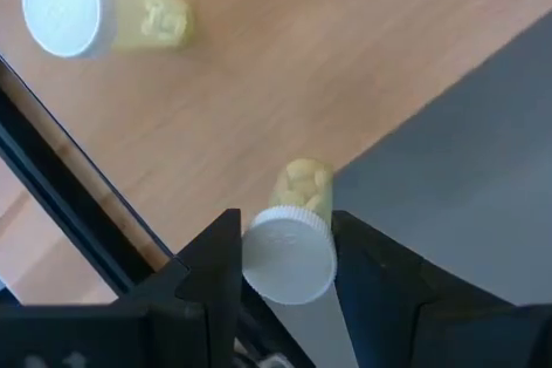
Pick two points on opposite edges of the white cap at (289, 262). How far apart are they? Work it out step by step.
Physical size ≈ 2.7 cm
Endpoints: (289, 206), (289, 304)
Apparent size = 304 - 206 = 98 px
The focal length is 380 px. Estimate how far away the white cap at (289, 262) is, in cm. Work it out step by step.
Distance = focal length × physical size / apparent size = 380 × 2.7 / 98 = 10.5 cm
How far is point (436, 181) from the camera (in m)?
0.186
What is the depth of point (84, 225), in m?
0.246
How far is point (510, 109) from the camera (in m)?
0.168
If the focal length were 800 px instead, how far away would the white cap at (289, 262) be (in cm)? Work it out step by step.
Distance = focal length × physical size / apparent size = 800 × 2.7 / 98 = 22.0 cm
